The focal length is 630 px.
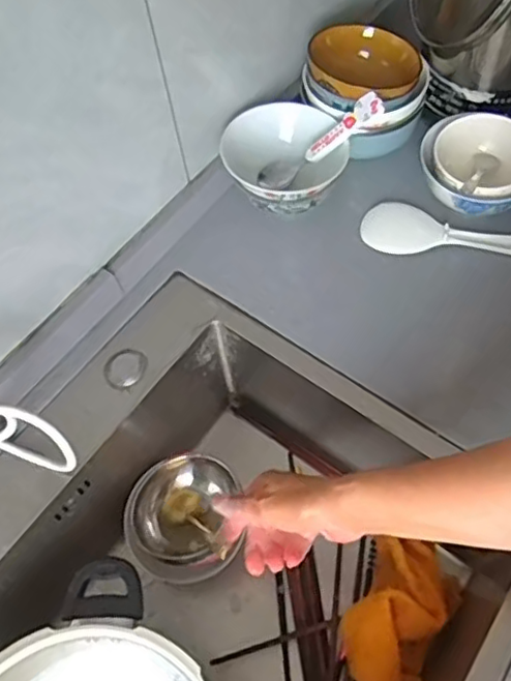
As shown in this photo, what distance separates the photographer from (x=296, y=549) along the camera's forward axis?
0.568 metres

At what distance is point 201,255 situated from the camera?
69.7 centimetres

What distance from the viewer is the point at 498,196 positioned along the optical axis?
2.046ft

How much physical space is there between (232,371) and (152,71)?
34.0 cm

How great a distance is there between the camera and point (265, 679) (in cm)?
67.6

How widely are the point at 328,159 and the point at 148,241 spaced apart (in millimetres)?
213

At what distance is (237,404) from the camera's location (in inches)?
31.82

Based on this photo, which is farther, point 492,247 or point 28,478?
point 492,247

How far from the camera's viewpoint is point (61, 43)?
45.8cm

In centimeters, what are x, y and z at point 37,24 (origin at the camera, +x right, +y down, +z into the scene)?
(-15.3, -22.2, 43.1)

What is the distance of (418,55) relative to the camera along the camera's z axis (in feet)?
2.282

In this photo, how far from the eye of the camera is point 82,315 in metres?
0.640

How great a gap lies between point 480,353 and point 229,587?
1.212 feet

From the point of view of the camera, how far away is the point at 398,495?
473mm

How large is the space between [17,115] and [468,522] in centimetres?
44.3

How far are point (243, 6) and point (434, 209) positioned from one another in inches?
11.80

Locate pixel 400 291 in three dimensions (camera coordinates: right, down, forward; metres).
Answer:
(0.157, -0.053, 0.674)

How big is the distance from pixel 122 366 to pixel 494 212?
415 millimetres

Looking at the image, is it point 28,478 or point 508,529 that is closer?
point 508,529

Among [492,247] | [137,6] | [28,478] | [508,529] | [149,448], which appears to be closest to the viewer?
[508,529]

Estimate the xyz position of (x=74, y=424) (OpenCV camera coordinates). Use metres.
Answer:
(-0.171, 0.079, 0.616)

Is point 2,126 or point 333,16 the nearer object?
point 2,126

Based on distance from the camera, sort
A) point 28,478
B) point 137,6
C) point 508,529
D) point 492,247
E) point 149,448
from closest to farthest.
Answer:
point 508,529
point 137,6
point 28,478
point 492,247
point 149,448
